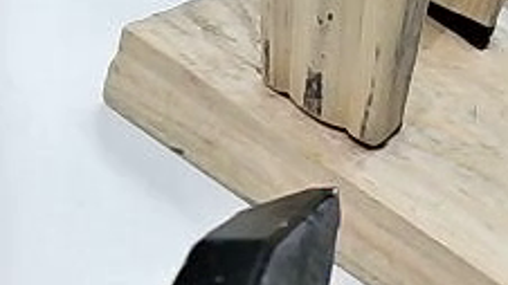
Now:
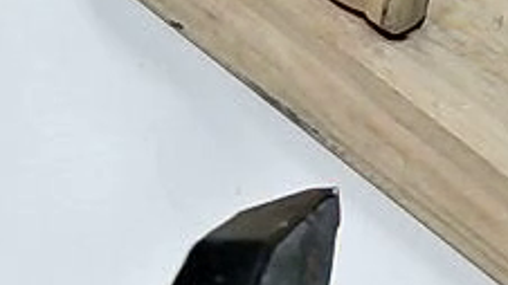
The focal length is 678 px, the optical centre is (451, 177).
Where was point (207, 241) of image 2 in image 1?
on the gripper
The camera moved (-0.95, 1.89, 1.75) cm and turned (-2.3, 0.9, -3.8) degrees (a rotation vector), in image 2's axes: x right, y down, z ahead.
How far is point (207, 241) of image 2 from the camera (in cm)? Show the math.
Same point in image 1: it moves with the camera, so can't triangulate
Depth ≈ 7.5 cm
